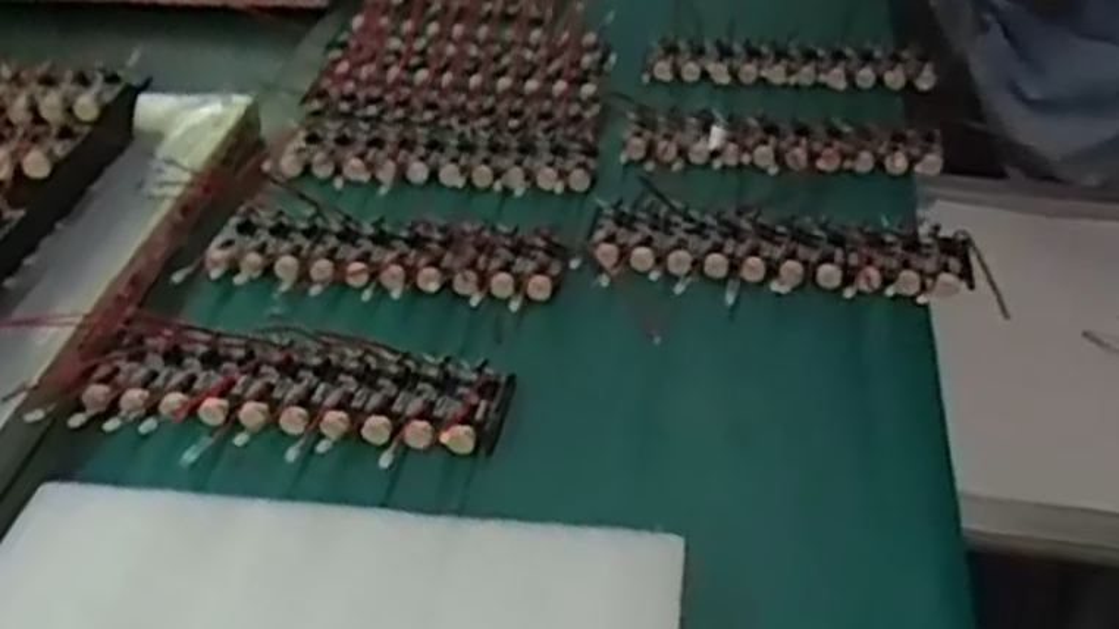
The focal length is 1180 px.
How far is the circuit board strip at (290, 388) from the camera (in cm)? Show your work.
Edges: (91, 362), (505, 419)
Physical size ~ 15.7 cm
Size in the image = sqrt((505 - 91)**2 + (419 - 362)**2) = 418 px
Depth = focal length * physical size / size in the image = 1180 * 15.7 / 418 = 44.3 cm
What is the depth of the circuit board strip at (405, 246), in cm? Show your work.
Edges: (211, 242), (562, 274)
Physical size ~ 15.3 cm
Size in the image = sqrt((562 - 211)**2 + (274 - 242)**2) = 352 px
Depth = focal length * physical size / size in the image = 1180 * 15.3 / 352 = 51.3 cm
